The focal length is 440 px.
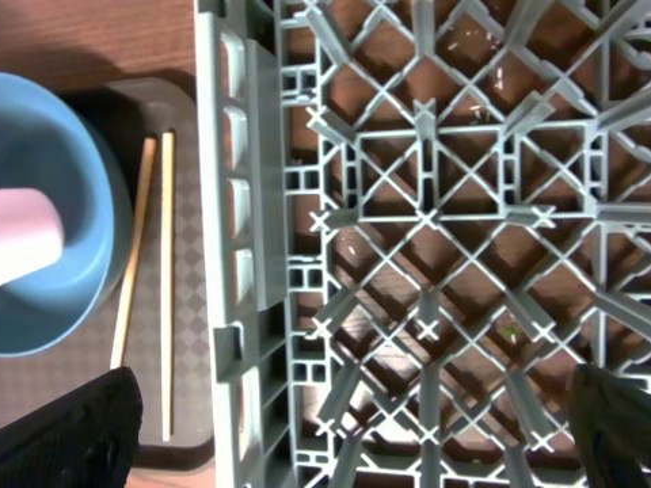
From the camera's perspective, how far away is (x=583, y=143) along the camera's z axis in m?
0.256

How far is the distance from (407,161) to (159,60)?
0.204 m

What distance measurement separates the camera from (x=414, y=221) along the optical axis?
29.2 centimetres

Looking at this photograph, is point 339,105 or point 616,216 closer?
point 616,216

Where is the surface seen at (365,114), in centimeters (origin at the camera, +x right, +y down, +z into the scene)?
(2.6, -8.4, 28.6)

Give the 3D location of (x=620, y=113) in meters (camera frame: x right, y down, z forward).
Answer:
(0.158, -0.070, 0.227)

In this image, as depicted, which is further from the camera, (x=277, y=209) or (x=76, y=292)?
(x=76, y=292)

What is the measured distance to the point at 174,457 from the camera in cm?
35.7

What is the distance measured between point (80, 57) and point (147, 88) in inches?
2.78

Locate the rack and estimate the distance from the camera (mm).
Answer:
[459,232], 286 mm

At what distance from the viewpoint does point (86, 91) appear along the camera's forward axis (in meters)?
0.345

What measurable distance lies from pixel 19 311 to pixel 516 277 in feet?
1.262

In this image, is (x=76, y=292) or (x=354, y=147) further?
(x=76, y=292)

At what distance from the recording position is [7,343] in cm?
34.1

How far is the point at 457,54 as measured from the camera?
0.918 ft

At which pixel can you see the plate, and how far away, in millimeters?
(37, 149), 360 millimeters

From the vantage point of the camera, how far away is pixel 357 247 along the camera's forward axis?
31.0cm

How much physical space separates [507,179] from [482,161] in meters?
0.021

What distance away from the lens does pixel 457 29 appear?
0.279 metres
